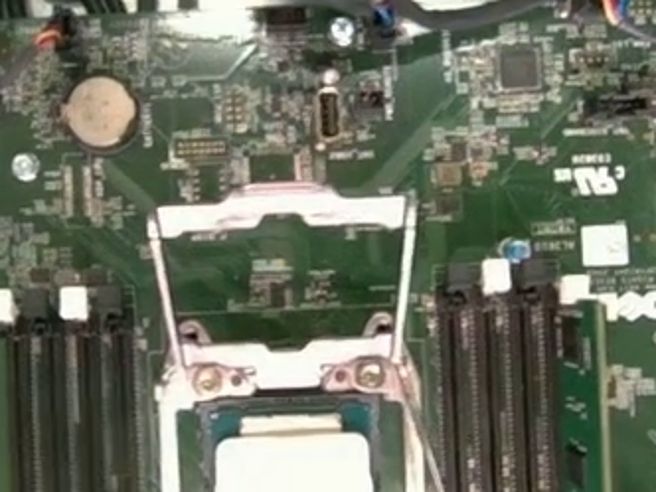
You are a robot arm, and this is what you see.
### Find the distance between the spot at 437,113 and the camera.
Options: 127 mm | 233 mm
233 mm

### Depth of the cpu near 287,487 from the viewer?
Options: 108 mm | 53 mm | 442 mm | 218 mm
218 mm

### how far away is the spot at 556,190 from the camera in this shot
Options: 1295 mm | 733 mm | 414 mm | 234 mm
234 mm

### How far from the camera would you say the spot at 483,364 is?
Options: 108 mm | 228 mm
228 mm

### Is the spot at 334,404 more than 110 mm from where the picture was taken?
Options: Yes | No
Yes

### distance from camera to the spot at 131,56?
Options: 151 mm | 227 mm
227 mm

